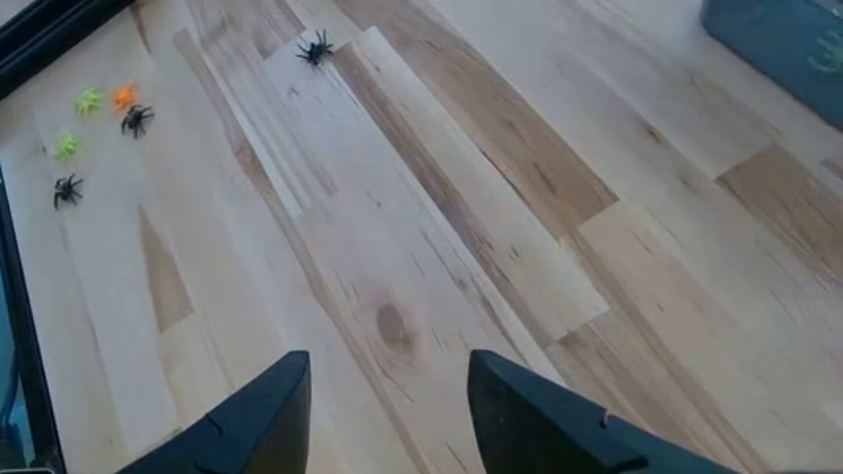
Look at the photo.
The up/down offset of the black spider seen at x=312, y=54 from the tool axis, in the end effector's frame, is 84 millimetres up.
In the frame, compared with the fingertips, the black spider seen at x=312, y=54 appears higher.
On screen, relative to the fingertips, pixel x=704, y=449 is lower.
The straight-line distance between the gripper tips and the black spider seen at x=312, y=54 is 370 millimetres.
